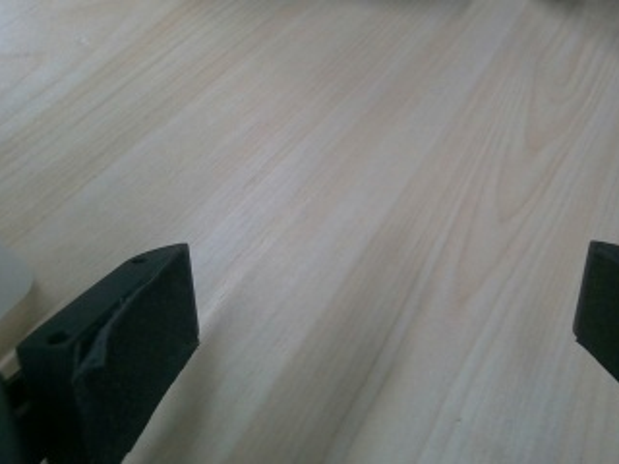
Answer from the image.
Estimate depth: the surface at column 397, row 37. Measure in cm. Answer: 19 cm
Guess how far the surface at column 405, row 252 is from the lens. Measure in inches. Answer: 6 in
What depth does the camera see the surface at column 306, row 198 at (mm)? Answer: 147 mm
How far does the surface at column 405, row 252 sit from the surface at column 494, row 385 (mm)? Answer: 52 mm
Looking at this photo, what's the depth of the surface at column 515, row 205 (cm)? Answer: 16 cm
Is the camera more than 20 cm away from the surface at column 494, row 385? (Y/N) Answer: N
